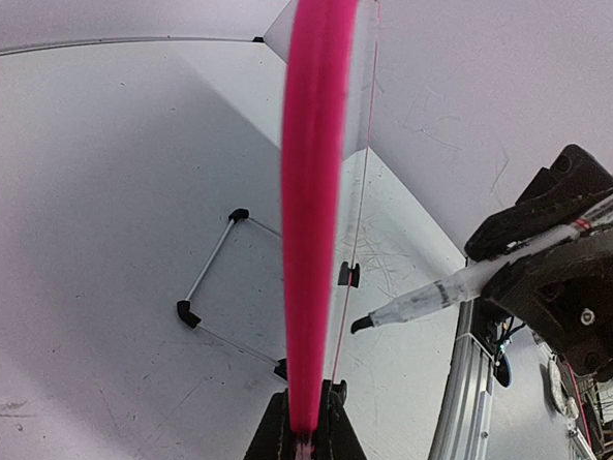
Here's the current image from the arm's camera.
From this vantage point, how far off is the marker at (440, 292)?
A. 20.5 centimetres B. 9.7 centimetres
B
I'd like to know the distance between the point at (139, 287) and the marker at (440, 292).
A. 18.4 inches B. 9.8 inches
B
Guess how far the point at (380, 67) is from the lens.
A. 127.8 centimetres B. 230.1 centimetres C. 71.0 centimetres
C
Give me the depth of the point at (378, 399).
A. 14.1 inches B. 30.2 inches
A
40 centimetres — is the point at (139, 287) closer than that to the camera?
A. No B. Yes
B
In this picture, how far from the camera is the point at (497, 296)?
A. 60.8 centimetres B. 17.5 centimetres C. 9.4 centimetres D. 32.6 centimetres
C
